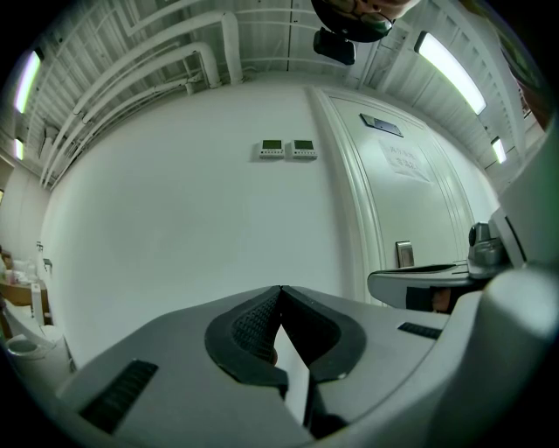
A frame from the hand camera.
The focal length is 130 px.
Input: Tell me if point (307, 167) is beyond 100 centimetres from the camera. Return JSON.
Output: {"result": false}
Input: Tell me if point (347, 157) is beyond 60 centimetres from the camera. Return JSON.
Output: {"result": false}
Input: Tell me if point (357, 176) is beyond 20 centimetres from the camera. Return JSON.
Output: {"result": true}
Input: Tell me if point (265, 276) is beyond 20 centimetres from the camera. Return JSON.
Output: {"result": true}
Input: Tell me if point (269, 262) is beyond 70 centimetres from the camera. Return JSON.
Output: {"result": false}
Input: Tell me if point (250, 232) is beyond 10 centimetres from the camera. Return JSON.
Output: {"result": true}
